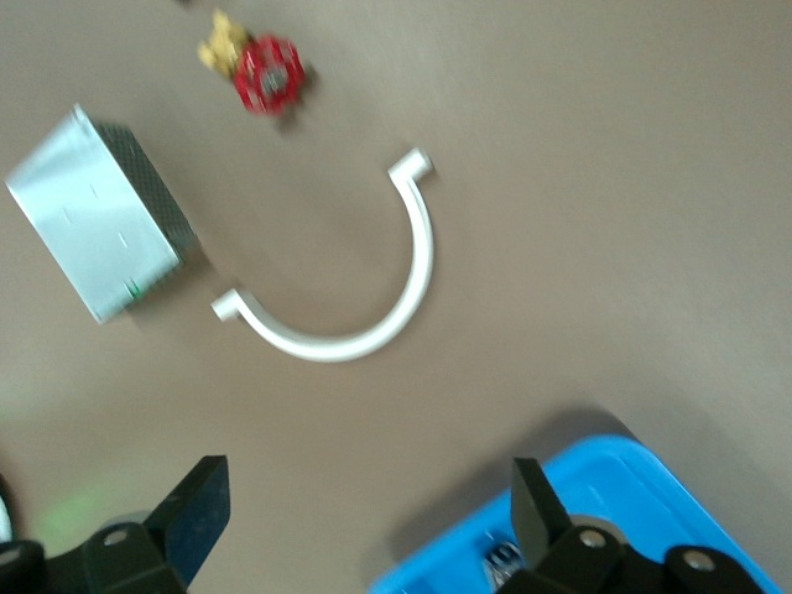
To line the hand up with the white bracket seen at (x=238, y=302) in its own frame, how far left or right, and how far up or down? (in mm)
The alignment correction needed for the white bracket seen at (x=238, y=302) in the gripper's own frame is 113 mm left and 44 mm up.
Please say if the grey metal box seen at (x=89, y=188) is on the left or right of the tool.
Pretty sure it's left.
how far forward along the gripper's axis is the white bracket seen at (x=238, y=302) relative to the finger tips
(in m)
0.204 m in the pointing direction.
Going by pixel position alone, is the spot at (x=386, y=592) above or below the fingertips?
In the picture, the spot at (x=386, y=592) is below the fingertips.
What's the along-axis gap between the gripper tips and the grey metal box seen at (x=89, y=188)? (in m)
The grey metal box seen at (x=89, y=188): 0.207 m.
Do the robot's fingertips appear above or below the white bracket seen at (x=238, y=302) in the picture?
The robot's fingertips appear below the white bracket seen at (x=238, y=302) in the picture.
